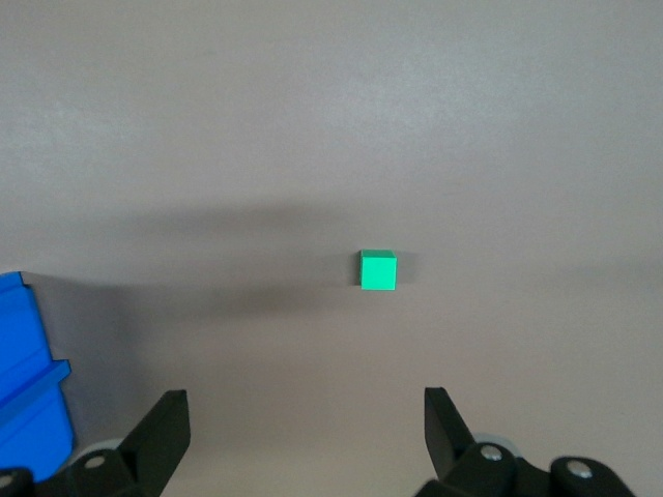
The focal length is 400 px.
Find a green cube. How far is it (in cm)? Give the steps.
Position in the image: (378, 263)
Edges: (378, 250), (378, 290)
Apparent size = 290 - 250 = 40 px
Actual size ≈ 4.3 cm
Depth = focal length × actual size / apparent size = 400 × 4.3 / 40 = 43.0 cm
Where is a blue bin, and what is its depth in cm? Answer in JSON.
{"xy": [35, 425], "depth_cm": 44.6}
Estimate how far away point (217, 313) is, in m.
0.465
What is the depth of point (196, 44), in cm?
39.4
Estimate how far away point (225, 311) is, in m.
0.464
